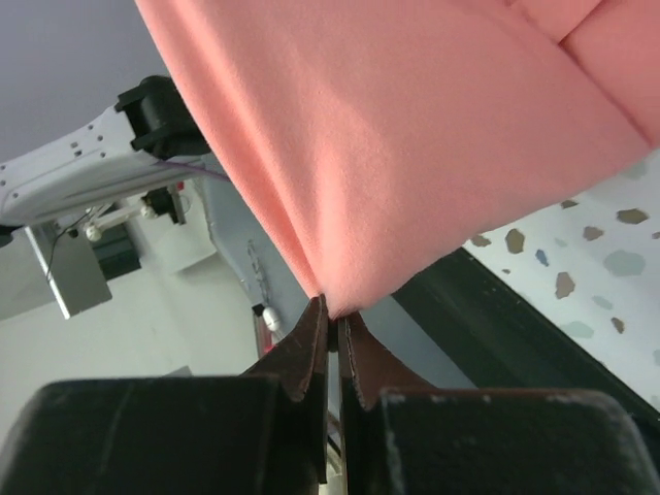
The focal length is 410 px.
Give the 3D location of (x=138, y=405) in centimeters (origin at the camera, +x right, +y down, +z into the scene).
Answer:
(-1.6, 1.2, 3.2)

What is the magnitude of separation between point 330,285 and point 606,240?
17.2cm

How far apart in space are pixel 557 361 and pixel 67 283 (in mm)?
1307

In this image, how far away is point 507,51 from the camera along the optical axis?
17.5cm

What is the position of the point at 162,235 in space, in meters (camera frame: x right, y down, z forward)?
(-1.519, -0.158, 3.491)

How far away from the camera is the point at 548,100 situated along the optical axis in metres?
0.175

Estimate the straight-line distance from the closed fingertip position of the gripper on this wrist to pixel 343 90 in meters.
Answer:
0.088

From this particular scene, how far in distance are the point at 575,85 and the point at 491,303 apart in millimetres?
170

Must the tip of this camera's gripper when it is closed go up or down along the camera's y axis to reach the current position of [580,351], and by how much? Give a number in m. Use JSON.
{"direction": "down", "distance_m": 0.045}

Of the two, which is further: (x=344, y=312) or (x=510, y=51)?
(x=510, y=51)

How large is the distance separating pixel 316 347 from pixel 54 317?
158.02 inches

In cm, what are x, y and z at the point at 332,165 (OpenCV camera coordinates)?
(-0.2, -3.3, 15.3)

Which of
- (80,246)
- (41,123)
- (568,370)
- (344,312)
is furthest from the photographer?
(80,246)

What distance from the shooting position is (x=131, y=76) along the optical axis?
0.699 meters

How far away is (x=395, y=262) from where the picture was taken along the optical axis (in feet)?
0.453

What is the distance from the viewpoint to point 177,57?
0.167 metres

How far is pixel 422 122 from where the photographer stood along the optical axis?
6.64 inches

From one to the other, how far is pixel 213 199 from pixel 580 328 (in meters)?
0.804

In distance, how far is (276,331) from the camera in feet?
2.822

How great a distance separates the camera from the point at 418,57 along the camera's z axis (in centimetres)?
17.9

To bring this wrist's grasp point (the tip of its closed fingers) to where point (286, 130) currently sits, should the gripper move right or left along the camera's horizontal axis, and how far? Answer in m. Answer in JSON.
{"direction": "left", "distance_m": 0.019}

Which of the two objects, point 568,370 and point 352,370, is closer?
point 352,370

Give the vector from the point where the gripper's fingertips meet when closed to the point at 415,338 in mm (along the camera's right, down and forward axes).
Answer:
(79, 68, 261)

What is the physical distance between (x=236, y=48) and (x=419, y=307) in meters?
0.281

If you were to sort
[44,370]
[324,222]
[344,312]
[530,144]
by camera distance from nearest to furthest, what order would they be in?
[344,312] → [324,222] → [530,144] → [44,370]

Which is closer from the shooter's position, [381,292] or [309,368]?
[309,368]

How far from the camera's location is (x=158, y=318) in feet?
11.333
